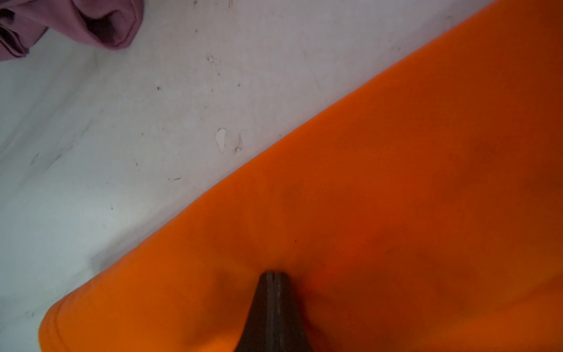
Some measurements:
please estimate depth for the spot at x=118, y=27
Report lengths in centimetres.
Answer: about 11.1 centimetres
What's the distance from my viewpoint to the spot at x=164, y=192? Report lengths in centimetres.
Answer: about 11.6 centimetres
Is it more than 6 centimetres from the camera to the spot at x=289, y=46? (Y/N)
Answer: Y
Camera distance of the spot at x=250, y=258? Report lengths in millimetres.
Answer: about 93 millimetres
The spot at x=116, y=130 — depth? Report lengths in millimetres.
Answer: about 125 millimetres
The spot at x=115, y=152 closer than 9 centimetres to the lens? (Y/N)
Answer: N
